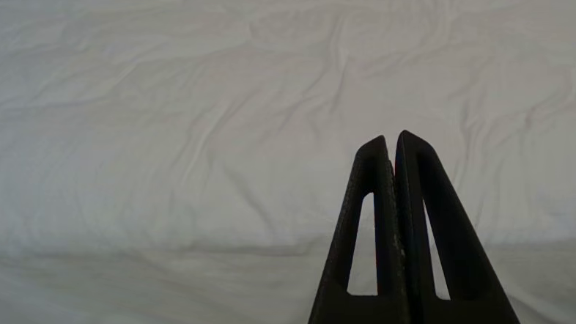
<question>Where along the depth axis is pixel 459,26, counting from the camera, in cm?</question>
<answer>Depth: 68.3 cm.</answer>
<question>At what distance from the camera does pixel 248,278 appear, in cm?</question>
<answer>Around 49.3 cm.</answer>
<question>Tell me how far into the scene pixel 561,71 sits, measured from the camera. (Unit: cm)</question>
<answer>Roughly 57.0 cm from the viewpoint.</answer>
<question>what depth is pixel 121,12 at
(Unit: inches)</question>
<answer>Roughly 32.4 in from the viewpoint.</answer>
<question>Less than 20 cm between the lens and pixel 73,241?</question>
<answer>no</answer>
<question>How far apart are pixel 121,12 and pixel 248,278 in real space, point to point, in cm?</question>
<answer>~54.4 cm</answer>
